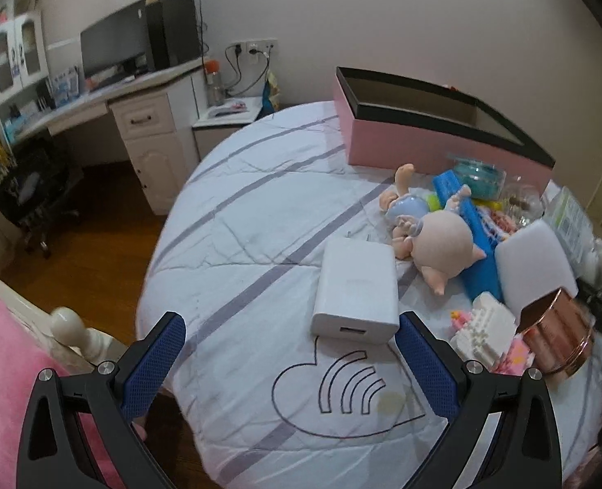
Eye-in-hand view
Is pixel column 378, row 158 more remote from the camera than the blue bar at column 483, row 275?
Yes
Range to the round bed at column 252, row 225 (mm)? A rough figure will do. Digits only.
163
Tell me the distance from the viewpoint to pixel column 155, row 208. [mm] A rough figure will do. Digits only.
1178
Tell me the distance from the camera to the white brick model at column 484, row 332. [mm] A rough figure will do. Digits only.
91
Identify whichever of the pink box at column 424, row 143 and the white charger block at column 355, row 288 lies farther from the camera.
pink box
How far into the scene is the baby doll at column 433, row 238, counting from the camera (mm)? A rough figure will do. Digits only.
123
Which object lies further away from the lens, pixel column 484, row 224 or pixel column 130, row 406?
pixel column 484, row 224
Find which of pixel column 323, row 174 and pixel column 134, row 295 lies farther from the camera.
pixel column 134, row 295
